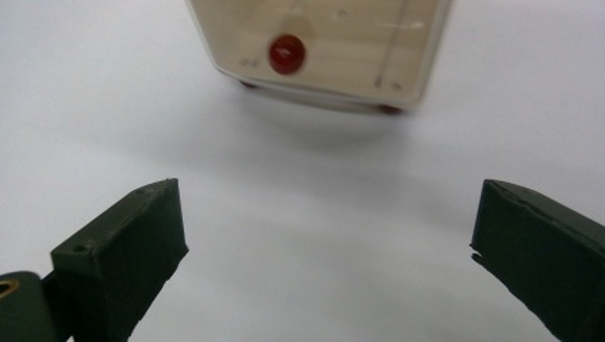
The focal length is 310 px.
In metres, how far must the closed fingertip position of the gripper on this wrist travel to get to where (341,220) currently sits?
0.04

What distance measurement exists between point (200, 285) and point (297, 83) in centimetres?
12.2

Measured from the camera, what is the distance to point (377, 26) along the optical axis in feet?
0.68

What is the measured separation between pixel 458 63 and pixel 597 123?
80 mm

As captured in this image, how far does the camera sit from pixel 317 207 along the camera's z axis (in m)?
0.16

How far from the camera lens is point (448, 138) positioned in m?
0.17

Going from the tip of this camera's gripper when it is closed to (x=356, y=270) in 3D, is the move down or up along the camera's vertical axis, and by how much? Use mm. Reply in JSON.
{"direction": "down", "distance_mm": 38}

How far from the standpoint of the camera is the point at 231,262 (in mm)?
148

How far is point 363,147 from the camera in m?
0.17

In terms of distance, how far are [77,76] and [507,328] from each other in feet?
1.03

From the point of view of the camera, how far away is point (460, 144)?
0.550 feet

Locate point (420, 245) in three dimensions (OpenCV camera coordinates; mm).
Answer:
(54, 34, 141)

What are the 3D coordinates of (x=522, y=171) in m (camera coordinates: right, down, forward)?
(0.111, 0.001, 0.155)

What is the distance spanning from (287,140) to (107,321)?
134 millimetres

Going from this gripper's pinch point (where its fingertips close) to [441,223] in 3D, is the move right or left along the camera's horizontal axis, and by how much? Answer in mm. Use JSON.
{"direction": "right", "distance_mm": 57}

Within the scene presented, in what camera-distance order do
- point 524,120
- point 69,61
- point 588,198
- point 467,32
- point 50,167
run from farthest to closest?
1. point 69,61
2. point 467,32
3. point 50,167
4. point 524,120
5. point 588,198

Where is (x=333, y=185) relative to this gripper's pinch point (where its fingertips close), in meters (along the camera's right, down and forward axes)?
(0.008, 0.001, 0.051)

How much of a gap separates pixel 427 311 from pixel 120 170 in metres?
0.18

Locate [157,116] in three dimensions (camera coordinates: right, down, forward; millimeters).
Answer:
(-96, -36, 206)

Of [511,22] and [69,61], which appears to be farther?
[69,61]

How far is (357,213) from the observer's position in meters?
0.15

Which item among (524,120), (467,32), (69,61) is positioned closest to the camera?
(524,120)

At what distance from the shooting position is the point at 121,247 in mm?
64

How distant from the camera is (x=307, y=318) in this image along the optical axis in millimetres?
131

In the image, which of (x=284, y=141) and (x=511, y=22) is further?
(x=511, y=22)

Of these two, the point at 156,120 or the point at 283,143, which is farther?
the point at 156,120

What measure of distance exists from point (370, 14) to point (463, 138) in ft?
0.36
